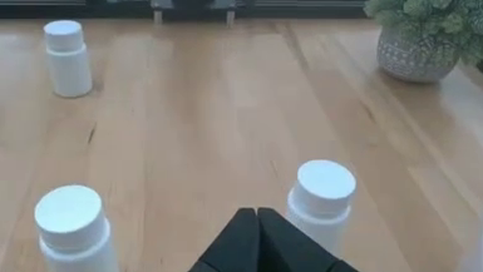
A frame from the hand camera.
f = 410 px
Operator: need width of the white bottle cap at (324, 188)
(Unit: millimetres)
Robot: 33 mm
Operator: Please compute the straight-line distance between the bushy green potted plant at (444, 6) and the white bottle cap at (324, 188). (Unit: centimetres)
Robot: 28.6 cm
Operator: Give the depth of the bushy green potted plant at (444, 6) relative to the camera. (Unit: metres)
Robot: 0.404 m
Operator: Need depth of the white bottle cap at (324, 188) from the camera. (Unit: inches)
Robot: 9.7 in
